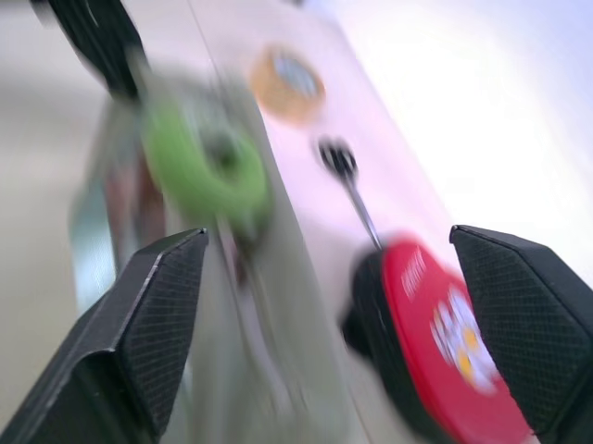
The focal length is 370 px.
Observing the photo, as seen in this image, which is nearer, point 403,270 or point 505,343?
point 505,343

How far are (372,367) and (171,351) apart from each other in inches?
12.93

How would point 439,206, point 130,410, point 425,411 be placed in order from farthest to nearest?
1. point 439,206
2. point 425,411
3. point 130,410

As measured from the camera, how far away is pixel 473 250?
92 mm

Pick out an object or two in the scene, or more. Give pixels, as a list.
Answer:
- blurred green ring [206, 171]

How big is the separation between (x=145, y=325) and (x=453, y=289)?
1.275 feet

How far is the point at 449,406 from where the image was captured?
0.302m

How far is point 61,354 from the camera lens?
5.7cm

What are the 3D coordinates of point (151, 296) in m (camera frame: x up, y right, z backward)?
(-0.014, -0.026, -0.067)

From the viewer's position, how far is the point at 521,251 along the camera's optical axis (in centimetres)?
7.5

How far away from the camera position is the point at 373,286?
345 mm

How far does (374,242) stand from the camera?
0.465m

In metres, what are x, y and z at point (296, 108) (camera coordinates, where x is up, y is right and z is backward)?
(0.156, 0.007, -0.504)

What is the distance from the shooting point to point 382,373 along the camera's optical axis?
1.107 ft

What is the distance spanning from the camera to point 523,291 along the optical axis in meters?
0.071

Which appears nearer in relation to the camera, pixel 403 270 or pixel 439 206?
pixel 403 270

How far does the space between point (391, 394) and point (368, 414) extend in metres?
0.028

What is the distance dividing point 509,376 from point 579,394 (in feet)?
0.052
